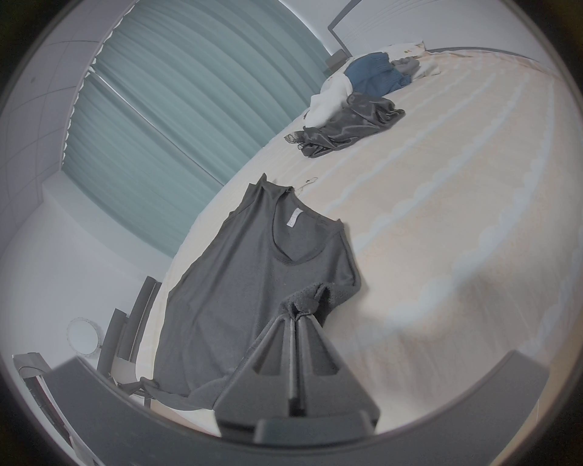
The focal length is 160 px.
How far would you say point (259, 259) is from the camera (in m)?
0.23

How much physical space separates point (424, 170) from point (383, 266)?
0.12m

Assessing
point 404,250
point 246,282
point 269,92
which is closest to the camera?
point 404,250

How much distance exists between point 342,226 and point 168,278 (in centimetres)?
104.5

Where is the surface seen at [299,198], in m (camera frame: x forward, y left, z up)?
(0.270, -0.015, 0.059)

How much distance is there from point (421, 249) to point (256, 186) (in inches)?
14.70

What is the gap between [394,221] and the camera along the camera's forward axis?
13.0 cm

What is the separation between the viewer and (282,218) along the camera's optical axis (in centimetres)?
25.8

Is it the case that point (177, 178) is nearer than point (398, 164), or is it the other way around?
point (398, 164)

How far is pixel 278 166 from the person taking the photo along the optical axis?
487 millimetres

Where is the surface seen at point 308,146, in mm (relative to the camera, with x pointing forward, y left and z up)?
(330, -39, 196)

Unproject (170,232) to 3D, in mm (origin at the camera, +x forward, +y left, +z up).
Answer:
(1926, 1731, 2)

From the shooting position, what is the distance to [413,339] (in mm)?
73

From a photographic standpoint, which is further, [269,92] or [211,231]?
[269,92]

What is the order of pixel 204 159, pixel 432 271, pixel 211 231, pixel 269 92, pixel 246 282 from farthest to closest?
1. pixel 204 159
2. pixel 269 92
3. pixel 211 231
4. pixel 246 282
5. pixel 432 271

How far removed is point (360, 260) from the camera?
0.442ft

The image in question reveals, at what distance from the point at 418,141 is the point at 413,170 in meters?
0.06

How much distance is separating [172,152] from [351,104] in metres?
1.79

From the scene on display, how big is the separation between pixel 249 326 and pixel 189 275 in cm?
39.7

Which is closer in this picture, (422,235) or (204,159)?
(422,235)

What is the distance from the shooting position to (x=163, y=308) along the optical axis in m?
0.52

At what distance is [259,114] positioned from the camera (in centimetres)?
123.5

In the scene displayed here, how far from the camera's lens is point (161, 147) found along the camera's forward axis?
47.84 inches
